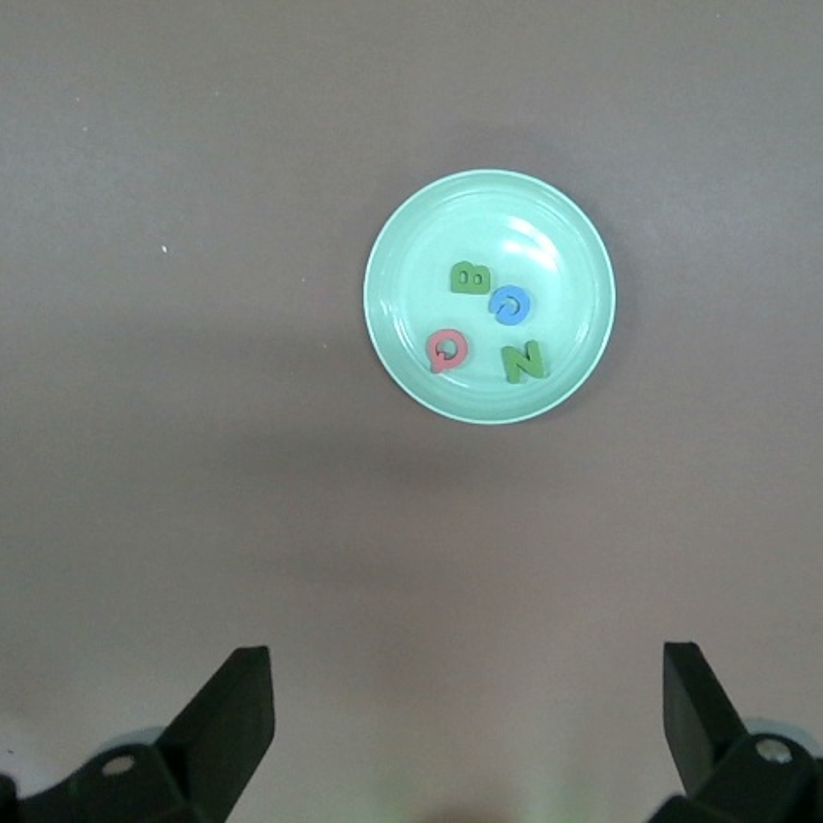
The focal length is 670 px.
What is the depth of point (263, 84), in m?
0.52
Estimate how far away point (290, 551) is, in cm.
59.9
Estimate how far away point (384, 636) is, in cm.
61.2
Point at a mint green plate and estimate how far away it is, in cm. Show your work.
Pixel: (510, 223)
Edges: (489, 170), (489, 422)
Size in pixels = 422 - 170 = 252 px
Actual size ≈ 19.7 cm
Depth = focal length * actual size / size in pixels = 670 * 19.7 / 252 = 52.4 cm
